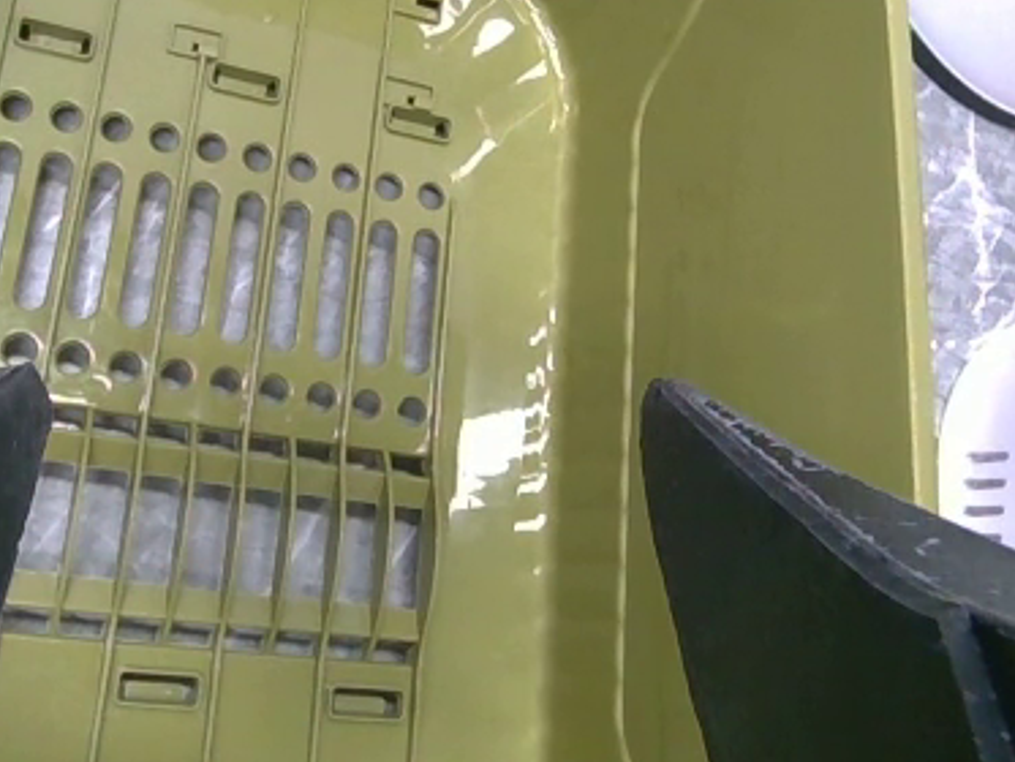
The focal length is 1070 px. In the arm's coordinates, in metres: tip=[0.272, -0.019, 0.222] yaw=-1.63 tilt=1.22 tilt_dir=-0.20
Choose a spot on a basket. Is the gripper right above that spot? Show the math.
Basket: pixel (711, 20)
Where the gripper would land: (137, 507)
Error right in the image ≈ 0.155 m
Error up in the image ≈ 0.152 m
Image right, in the arm's axes = (cos(yaw), sin(yaw)) = (cos(-1.63), sin(-1.63)) = (-0.059, -0.998)
Image up, in the arm's axes = (-sin(yaw), cos(yaw)) = (0.998, -0.059)
Move = error right · image right + error up · image up = 0.155 · (-0.059, -0.998) + 0.152 · (0.998, -0.059) = (0.143, -0.164) m
Goal = tip + move = (0.272, -0.019) + (0.143, -0.164) = (0.415, -0.183) m
Length of the move = √(0.143² + (-0.164)²) = 0.218 m
Lined up (within 0.02 m)? 0.218 ≥ 0.02, so no
